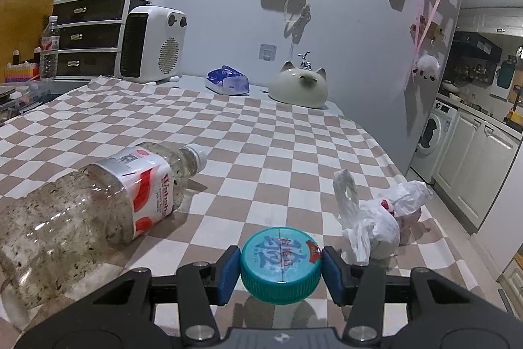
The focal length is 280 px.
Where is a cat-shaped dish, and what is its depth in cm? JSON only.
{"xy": [298, 90], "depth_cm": 72.9}
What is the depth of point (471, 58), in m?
2.379
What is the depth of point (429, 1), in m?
0.738
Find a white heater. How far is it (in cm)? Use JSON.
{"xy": [152, 43], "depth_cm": 59.8}
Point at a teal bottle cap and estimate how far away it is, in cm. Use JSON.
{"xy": [280, 264], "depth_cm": 13.1}
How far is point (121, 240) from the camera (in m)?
0.176
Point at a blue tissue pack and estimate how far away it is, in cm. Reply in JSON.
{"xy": [227, 84], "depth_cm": 69.3}
